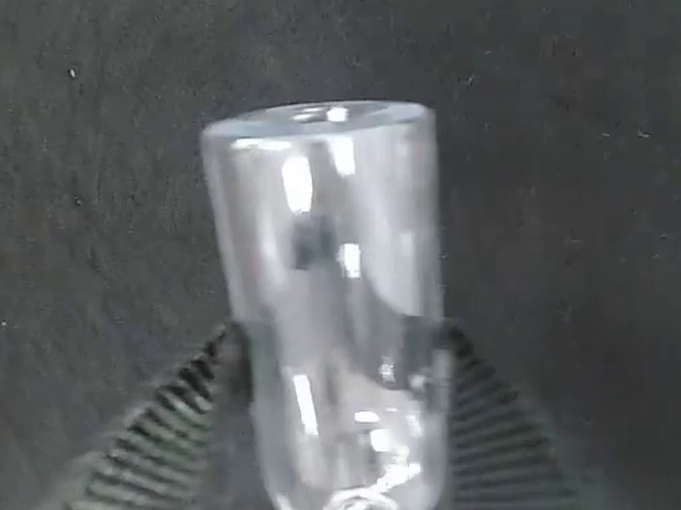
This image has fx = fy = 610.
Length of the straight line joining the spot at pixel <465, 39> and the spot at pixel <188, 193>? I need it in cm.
~9.7 centimeters.
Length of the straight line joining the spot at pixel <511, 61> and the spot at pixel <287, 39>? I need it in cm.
~6.9 centimeters.
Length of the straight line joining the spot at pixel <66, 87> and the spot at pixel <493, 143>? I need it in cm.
~13.3 centimeters.
